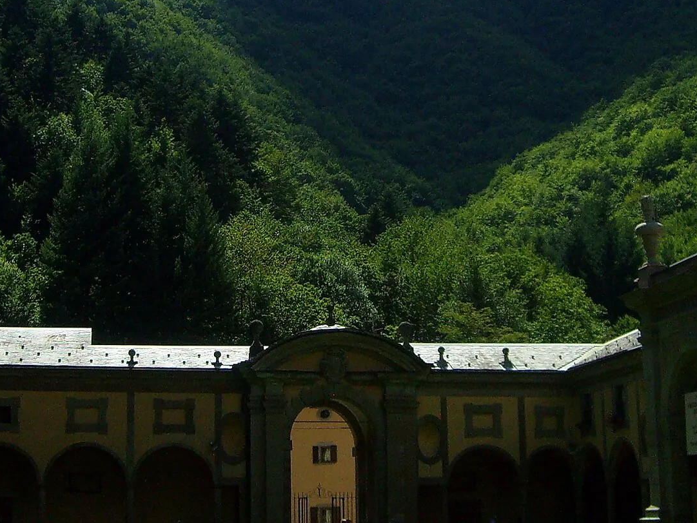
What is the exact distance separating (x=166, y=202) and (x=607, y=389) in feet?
115

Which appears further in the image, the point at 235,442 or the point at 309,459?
the point at 309,459

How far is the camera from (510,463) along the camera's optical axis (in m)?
46.9

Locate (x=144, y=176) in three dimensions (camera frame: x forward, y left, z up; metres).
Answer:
(72.95, 11.30, 4.72)

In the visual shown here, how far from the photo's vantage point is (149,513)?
152 feet

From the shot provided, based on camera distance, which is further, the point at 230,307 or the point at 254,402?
the point at 230,307

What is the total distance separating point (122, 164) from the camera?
73.0 meters

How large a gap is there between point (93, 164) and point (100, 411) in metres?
31.5

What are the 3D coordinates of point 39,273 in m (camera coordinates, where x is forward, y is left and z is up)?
(72.24, 16.96, -0.67)

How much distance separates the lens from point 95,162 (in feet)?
241

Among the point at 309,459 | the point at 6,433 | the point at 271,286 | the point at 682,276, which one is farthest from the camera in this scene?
the point at 271,286

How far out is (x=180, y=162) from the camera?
7921 centimetres

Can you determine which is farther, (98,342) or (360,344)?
(98,342)

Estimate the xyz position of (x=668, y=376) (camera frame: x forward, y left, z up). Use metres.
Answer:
(31.69, -7.58, -2.71)

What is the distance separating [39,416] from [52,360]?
1970mm

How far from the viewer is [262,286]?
78.0 meters

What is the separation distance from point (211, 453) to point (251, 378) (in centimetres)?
294

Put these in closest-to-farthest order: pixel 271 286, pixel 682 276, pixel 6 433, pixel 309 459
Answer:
1. pixel 682 276
2. pixel 6 433
3. pixel 309 459
4. pixel 271 286

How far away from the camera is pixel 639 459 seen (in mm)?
40073

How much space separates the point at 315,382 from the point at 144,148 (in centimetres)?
3639

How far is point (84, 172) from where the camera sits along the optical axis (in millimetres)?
73211

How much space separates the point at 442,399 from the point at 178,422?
9.17m

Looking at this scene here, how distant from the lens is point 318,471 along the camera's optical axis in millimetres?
61633
